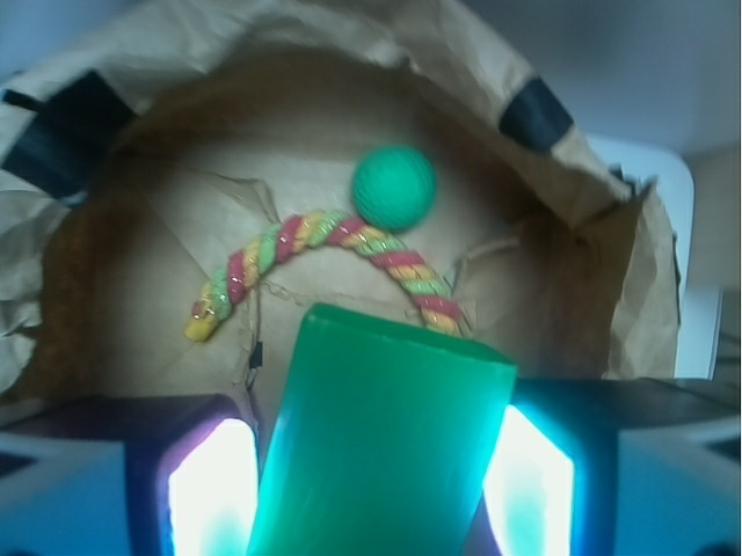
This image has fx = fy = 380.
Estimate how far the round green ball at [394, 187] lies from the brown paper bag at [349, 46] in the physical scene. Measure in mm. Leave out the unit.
66
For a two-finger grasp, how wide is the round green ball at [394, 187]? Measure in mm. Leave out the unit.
40
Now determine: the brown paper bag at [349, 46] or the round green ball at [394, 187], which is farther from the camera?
round green ball
